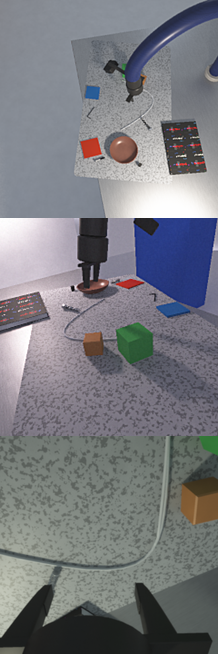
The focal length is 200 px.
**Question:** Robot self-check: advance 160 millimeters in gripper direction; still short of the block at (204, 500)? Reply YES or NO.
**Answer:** NO.

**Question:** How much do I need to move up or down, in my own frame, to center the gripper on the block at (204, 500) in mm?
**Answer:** 51 millimeters up.

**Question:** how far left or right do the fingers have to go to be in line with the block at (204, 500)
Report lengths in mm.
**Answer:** 105 millimeters to the right.

